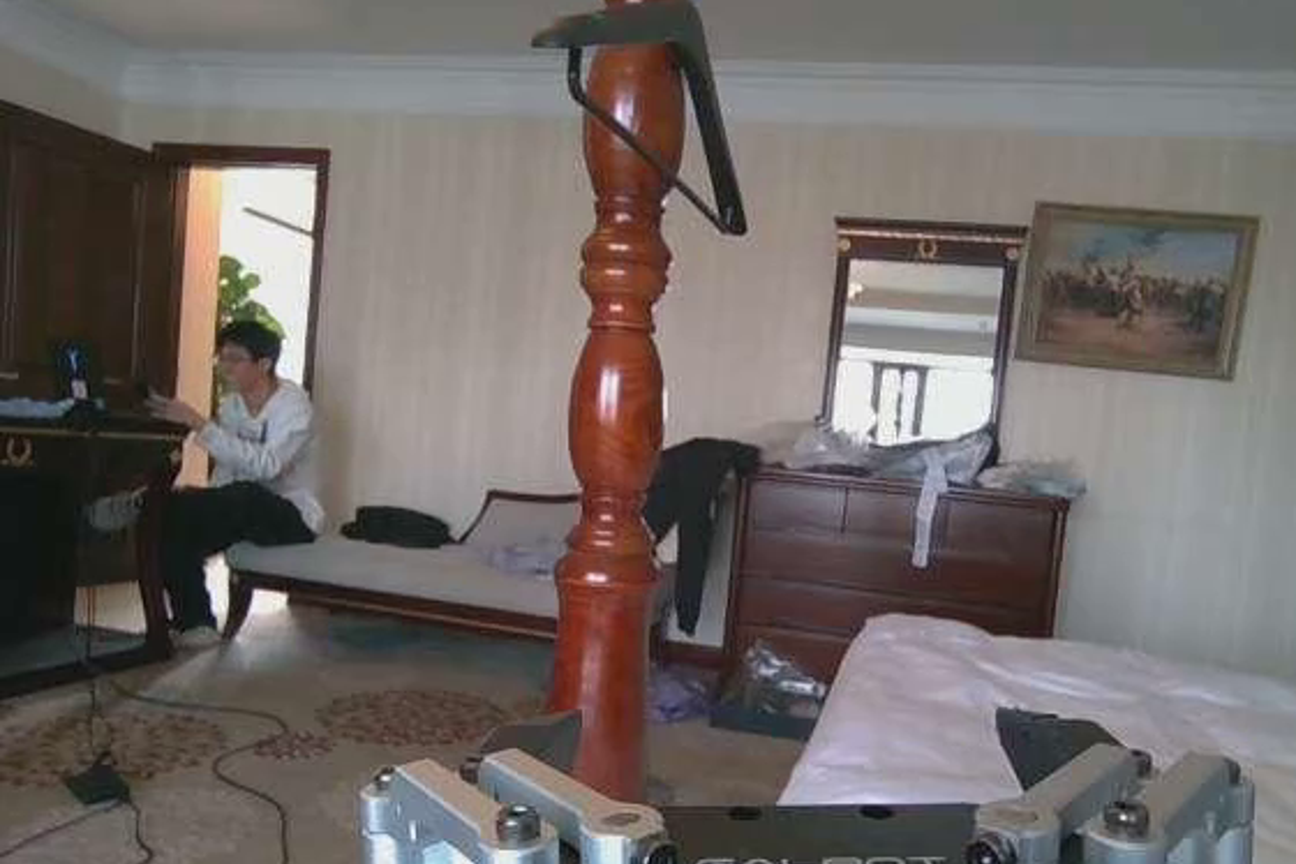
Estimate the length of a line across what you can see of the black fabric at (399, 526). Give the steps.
Real size ~ 41.0 cm
Endpoints: (353, 520), (449, 533)
Size in the image = sqrt((449 - 353)**2 + (533 - 520)**2) = 97 px
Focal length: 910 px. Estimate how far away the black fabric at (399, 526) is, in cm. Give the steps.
Depth = focal length * real size / size in the image = 910 * 41.0 / 97 = 384.6 cm
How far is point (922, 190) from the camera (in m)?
3.670
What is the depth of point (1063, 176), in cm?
356.2
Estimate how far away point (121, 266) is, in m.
4.194
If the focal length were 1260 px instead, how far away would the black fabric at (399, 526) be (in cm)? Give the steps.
Depth = focal length * real size / size in the image = 1260 * 41.0 / 97 = 532.6 cm
